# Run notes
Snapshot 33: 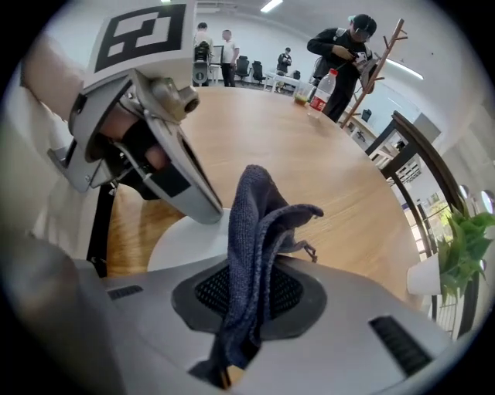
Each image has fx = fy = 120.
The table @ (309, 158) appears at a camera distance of 0.237 m.
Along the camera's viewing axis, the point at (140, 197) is 0.130 m out.
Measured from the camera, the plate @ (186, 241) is 0.110 m away.
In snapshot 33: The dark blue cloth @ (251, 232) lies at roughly 0.080 m from the camera.
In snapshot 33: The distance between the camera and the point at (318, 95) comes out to 0.349 m.
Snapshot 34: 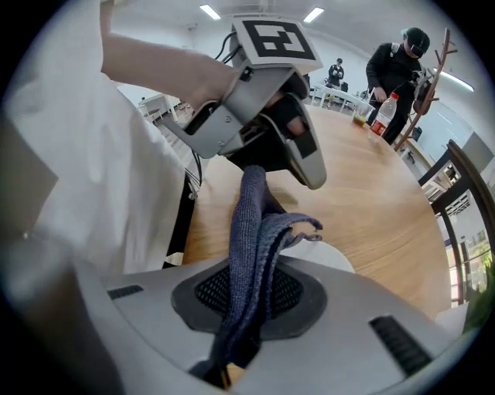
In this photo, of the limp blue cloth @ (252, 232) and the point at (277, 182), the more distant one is the point at (277, 182).
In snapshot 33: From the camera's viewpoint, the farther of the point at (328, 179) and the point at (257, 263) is the point at (328, 179).
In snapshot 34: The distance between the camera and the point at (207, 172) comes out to 0.212 m.
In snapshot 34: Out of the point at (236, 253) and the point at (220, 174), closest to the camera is the point at (236, 253).
